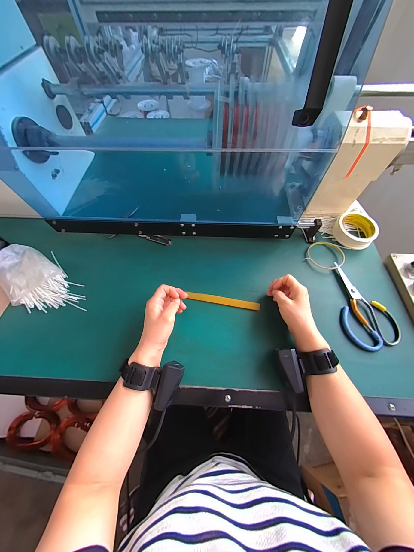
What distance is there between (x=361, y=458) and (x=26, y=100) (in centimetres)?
92.7

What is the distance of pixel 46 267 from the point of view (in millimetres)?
463

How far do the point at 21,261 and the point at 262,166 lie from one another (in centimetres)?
63.3

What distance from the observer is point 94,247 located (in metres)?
0.512

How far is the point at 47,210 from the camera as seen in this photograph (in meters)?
0.530

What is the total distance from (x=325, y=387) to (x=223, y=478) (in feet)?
0.727

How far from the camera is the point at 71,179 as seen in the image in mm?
600

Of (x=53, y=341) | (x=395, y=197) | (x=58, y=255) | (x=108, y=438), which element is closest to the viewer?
(x=108, y=438)

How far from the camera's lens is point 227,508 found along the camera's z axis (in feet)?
0.746

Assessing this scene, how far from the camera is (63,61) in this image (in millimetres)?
434

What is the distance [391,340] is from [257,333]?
0.876 feet

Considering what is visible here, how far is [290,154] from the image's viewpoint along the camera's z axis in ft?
1.533

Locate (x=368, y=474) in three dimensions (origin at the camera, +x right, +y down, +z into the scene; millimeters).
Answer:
(211, 260, 256)

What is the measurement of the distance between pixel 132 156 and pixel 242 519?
884 millimetres

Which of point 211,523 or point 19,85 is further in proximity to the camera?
point 19,85

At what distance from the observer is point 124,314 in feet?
1.420

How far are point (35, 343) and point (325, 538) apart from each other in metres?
0.533

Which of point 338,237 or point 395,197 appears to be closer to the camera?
point 338,237

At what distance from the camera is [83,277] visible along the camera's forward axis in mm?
468

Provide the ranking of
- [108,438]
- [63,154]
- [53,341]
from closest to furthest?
[108,438], [53,341], [63,154]

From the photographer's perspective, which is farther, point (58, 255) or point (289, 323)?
point (58, 255)

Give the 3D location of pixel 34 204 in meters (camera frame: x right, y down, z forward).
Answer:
(-0.455, -0.190, 0.516)

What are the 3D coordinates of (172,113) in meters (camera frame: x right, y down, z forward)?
(-0.371, -1.738, 2.092)
